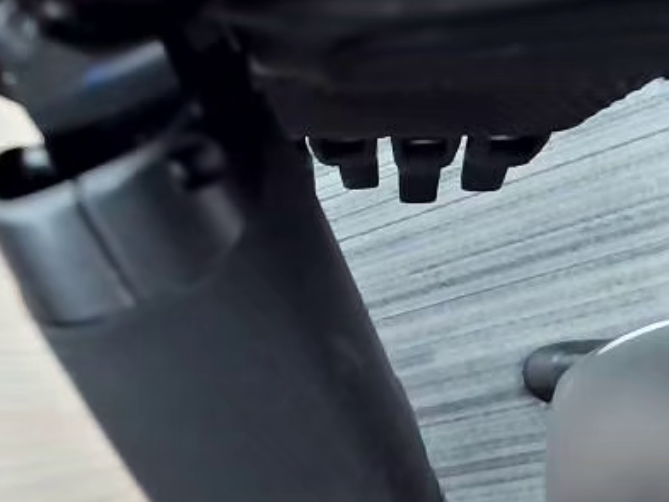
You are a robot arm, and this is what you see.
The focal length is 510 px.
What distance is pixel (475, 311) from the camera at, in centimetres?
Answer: About 59.7 centimetres
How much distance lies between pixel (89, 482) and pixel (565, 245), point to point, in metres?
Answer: About 0.526 metres
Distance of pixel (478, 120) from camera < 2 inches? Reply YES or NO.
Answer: NO
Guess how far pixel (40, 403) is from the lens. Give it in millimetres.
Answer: About 409 millimetres
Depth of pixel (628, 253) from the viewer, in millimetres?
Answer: About 543 millimetres
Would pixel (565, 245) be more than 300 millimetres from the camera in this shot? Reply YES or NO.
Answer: YES
